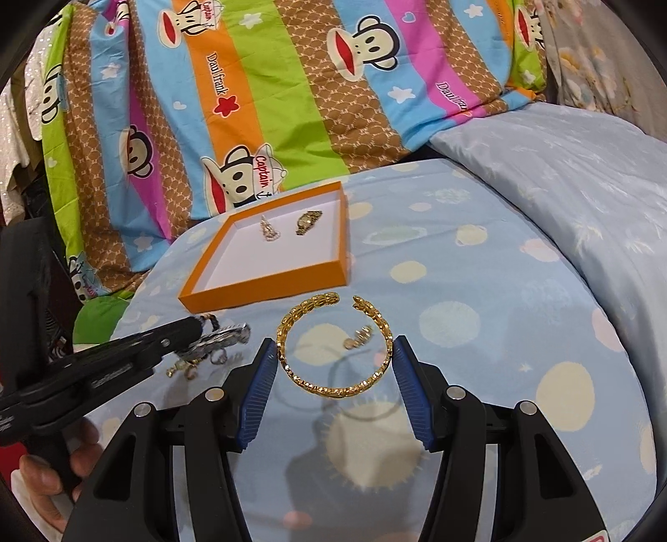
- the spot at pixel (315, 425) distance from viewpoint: 15.7cm
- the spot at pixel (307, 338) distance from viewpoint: 21.9cm
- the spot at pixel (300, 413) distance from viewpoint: 16.7cm
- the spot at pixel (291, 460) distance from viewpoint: 14.0cm
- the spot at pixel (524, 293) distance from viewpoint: 17.6cm
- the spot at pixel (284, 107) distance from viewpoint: 52.9cm
